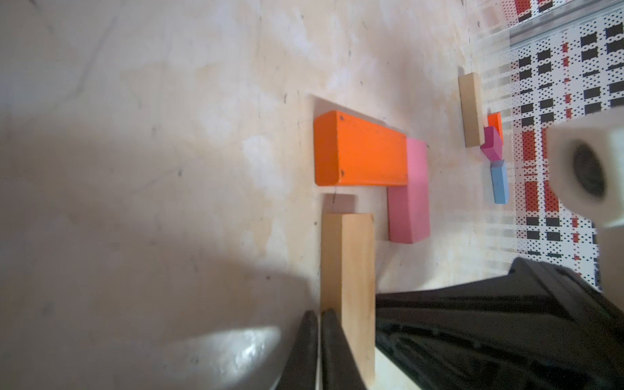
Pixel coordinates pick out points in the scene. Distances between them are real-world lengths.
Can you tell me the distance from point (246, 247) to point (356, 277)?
0.165 ft

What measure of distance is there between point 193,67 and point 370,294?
0.11 m

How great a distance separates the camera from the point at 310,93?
4.04 inches

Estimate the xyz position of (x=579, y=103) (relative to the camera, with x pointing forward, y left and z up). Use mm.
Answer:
(486, -593, 189)

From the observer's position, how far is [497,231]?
36.0cm

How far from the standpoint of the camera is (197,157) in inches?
2.80

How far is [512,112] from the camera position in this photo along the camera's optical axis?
21.48 inches

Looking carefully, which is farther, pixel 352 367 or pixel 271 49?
pixel 271 49

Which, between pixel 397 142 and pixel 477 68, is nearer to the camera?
pixel 397 142

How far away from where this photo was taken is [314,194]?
10.3 cm

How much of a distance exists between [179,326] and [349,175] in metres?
0.08

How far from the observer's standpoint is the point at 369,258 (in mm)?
107

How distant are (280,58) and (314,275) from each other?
0.09 m

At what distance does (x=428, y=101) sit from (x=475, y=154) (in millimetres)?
151

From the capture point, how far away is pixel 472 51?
11.62 inches

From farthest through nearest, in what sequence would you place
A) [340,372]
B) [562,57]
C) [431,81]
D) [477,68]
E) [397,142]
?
[562,57] → [477,68] → [431,81] → [397,142] → [340,372]

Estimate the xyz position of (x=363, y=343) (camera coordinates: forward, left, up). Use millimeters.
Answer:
(102, -24, -63)

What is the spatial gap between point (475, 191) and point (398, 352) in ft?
0.82

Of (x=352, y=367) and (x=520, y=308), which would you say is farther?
(x=520, y=308)

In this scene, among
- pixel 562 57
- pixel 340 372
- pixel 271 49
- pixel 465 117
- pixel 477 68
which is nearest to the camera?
pixel 340 372

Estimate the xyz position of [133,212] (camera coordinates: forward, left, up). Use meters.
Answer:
(0.061, 0.047, -0.004)

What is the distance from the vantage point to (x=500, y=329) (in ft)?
0.28

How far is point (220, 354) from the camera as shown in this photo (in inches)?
2.94
